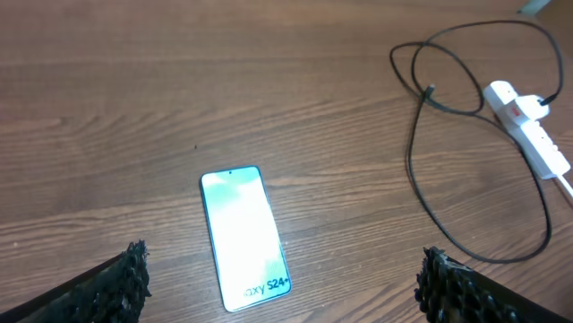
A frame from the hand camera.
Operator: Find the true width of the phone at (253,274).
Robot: 76 mm
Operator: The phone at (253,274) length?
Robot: 157 mm
